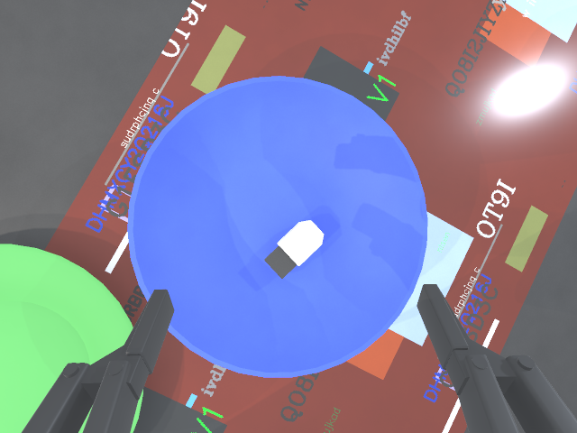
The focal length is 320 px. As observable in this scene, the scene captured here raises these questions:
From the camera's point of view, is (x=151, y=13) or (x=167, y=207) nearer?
(x=167, y=207)

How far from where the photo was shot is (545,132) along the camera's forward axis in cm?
25.8

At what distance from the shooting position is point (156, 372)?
0.22m

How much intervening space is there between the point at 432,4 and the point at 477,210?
16.3 centimetres

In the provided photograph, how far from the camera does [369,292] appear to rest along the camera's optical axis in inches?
8.49

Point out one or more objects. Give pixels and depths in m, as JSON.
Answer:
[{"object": "plug", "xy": [295, 247], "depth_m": 0.216}, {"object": "plate", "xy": [50, 327], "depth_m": 0.209}, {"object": "bowl", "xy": [251, 199], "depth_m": 0.226}]

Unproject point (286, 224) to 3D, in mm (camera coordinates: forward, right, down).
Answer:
(229, -2, 5)

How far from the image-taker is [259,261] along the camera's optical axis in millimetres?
226

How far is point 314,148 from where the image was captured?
22.6 cm

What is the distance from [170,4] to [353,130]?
0.16 m

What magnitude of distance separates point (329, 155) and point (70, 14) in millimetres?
201

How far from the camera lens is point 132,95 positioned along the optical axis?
22.3 cm

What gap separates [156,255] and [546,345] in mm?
299

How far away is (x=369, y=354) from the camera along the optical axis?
23.7 centimetres

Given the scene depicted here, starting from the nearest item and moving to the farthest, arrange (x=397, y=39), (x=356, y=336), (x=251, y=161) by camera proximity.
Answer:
(x=356, y=336)
(x=251, y=161)
(x=397, y=39)

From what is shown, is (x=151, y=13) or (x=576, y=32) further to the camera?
(x=576, y=32)

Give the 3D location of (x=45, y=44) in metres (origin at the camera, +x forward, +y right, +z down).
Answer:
(0.218, -0.164, -0.116)

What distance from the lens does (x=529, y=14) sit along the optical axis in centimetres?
26.0
